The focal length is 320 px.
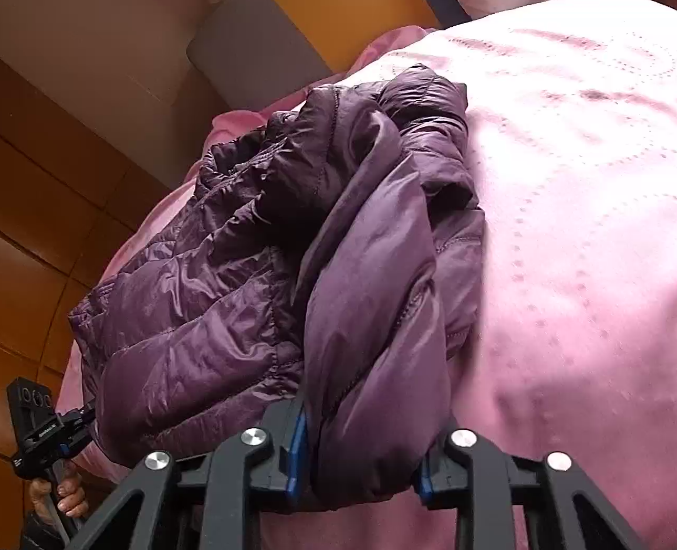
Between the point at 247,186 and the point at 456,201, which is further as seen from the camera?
the point at 247,186

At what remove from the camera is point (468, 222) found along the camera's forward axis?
14.9 centimetres

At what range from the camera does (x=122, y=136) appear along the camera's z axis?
1.328 m

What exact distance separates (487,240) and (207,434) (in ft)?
0.555

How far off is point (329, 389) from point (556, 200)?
0.507 ft

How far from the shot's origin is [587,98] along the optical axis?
6.48 inches

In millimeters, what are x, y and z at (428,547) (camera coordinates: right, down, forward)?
(38, 119, 101)

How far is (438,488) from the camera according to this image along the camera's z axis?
60 mm

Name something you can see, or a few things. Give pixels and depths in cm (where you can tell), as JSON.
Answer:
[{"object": "bed", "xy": [617, 209], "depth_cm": 11.9}, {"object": "purple quilted jacket", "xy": [261, 283]}]

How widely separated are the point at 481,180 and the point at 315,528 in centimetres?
23.3

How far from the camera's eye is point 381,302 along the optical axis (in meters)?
0.092

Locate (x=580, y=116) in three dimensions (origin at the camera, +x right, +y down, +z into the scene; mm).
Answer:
(169, -119, 163)

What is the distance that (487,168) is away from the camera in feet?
0.607

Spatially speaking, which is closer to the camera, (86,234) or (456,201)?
(456,201)

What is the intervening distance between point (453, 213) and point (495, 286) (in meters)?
0.042

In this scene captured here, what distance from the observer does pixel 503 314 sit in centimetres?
13.2

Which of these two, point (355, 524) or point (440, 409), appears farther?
point (355, 524)

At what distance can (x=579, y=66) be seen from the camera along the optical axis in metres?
0.180
